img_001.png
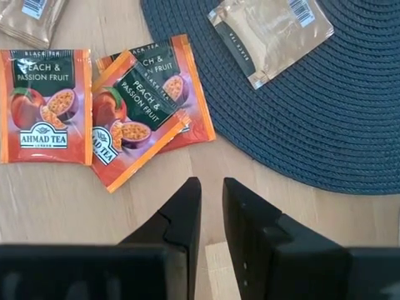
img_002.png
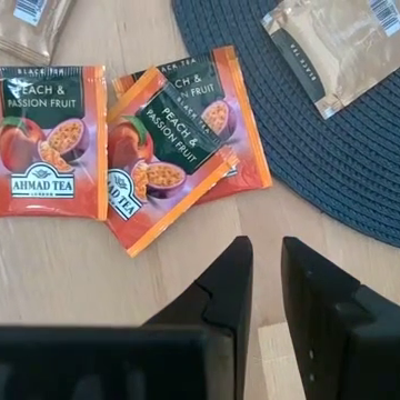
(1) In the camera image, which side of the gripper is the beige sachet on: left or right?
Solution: Right.
